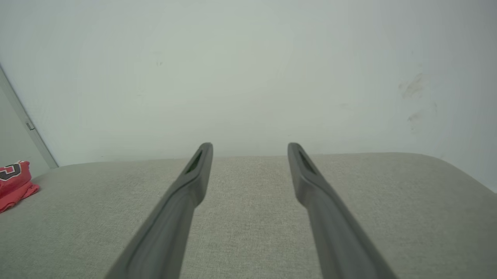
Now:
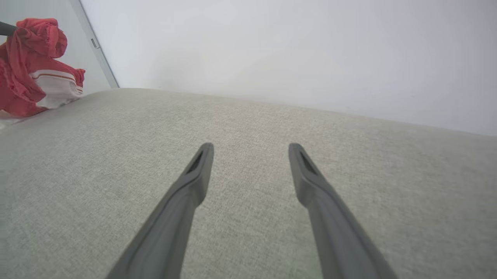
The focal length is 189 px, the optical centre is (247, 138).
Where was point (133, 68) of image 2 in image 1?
[73, 143]
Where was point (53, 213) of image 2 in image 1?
[64, 264]
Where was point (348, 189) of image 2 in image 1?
[238, 202]
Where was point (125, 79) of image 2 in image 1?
[64, 154]
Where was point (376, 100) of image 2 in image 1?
[271, 142]
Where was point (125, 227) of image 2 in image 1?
[120, 255]
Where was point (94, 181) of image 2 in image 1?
[86, 239]
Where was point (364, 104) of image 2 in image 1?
[266, 145]
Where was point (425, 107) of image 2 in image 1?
[300, 141]
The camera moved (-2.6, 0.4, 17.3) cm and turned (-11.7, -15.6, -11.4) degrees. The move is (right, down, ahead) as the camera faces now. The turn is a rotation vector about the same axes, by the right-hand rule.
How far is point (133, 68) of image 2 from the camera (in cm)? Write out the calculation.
Same point in image 1: (73, 143)
Lens distortion: too large to triangulate
Depth by eye: about 71.8 cm
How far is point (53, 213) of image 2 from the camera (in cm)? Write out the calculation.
Same point in image 1: (64, 264)
Lens distortion: too large to triangulate
Depth by eye: about 15.8 cm
